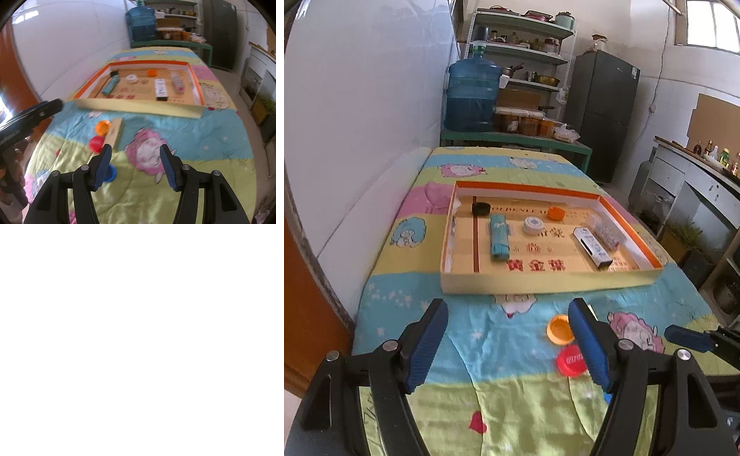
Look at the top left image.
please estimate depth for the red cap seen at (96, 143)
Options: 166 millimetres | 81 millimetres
166 millimetres
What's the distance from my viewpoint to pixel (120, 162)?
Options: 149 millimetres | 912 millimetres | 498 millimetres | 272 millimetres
149 millimetres
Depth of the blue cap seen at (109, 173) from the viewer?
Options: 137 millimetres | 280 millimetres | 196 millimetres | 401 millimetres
137 millimetres
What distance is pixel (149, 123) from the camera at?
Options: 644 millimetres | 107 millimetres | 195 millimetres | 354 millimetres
195 millimetres
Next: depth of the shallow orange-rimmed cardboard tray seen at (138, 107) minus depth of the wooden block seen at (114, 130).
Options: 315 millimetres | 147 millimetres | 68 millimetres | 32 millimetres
32 millimetres
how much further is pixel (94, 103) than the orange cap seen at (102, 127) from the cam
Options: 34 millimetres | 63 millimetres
34 millimetres
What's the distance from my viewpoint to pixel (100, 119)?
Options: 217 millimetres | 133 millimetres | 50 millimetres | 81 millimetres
217 millimetres
